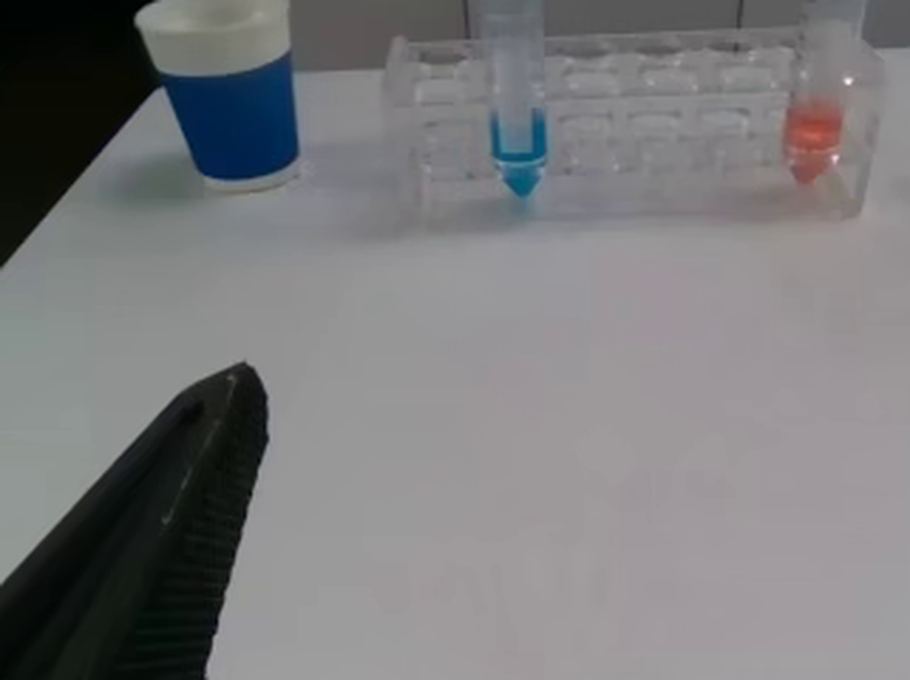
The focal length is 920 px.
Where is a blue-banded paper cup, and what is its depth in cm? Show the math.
Position in the image: (214, 29)
Endpoints: (168, 94), (289, 85)
Size in pixels = √((289 − 168)² + (94 − 85)²) = 121 px
Physical size ≈ 6.1 cm
Distance from the camera = focal length × physical size / size in pixels = 920 × 6.1 / 121 = 46.4 cm
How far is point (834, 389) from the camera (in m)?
0.36
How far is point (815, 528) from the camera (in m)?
0.30
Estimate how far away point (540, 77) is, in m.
0.43
